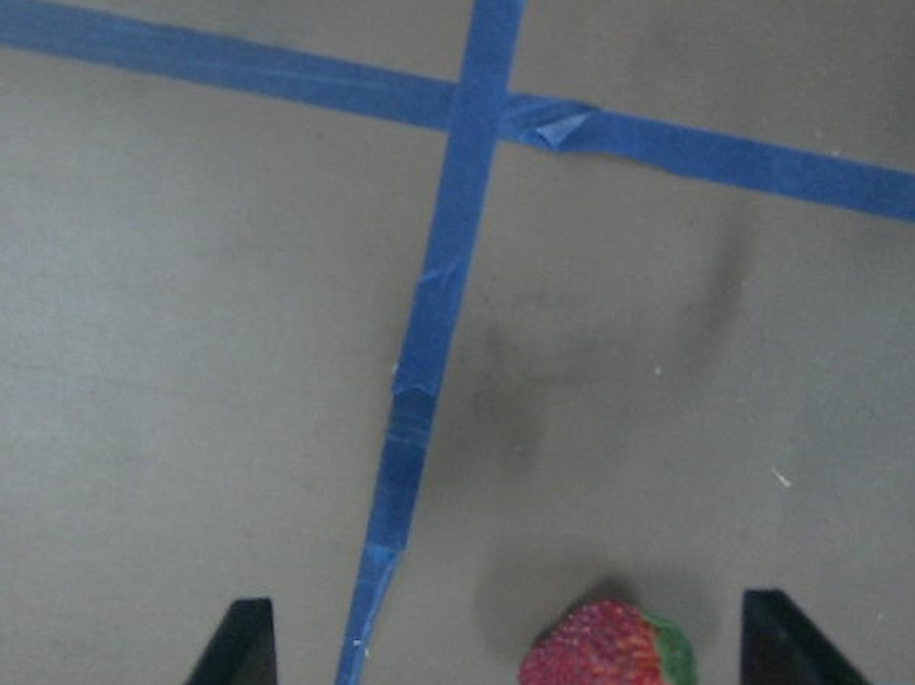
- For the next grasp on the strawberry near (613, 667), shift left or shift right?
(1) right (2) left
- 1
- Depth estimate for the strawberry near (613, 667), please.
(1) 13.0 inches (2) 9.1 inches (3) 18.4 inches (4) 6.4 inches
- 4
